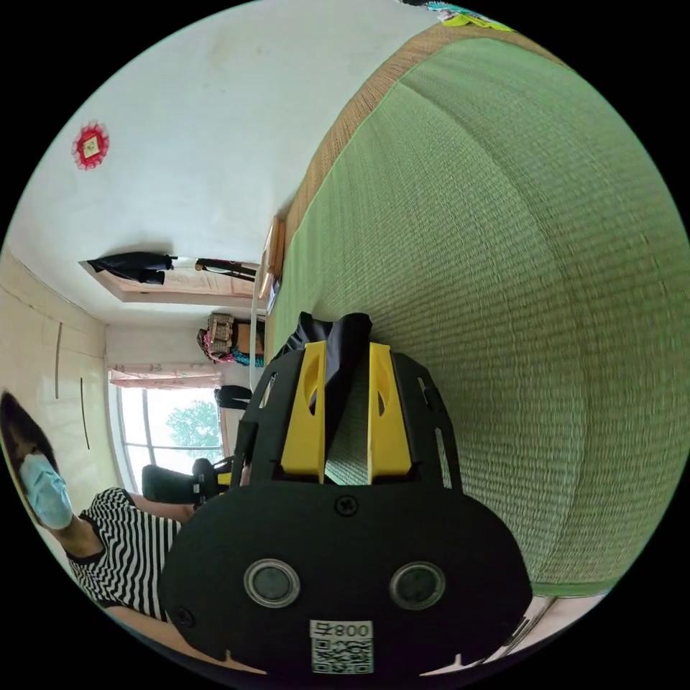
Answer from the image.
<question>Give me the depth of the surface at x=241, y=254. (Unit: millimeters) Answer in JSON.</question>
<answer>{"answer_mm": 1197}</answer>
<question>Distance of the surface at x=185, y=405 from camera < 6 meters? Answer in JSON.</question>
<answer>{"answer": true}</answer>
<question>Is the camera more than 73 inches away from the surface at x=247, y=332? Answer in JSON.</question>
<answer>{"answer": true}</answer>
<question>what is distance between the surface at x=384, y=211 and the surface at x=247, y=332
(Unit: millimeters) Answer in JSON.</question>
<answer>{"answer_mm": 2719}</answer>
